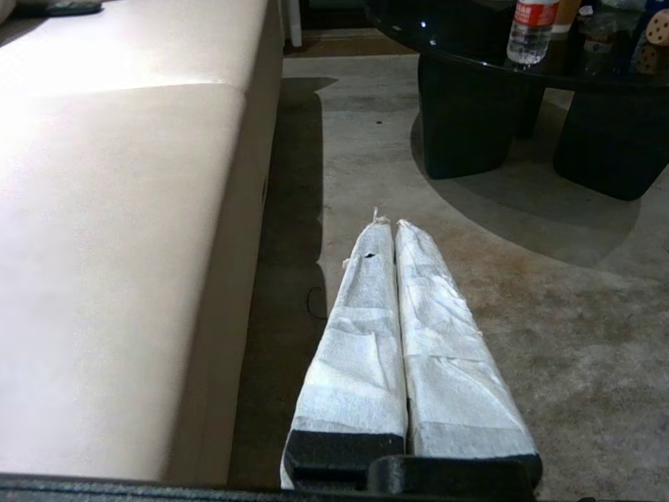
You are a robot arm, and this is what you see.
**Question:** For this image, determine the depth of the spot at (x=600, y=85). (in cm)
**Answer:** 72.7

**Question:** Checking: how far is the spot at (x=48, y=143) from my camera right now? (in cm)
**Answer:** 62.8

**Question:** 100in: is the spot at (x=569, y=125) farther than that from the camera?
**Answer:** No

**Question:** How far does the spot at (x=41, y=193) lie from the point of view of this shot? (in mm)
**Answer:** 539

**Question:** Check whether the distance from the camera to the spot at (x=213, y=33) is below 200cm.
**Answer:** Yes

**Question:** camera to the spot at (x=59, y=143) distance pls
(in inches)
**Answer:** 24.7

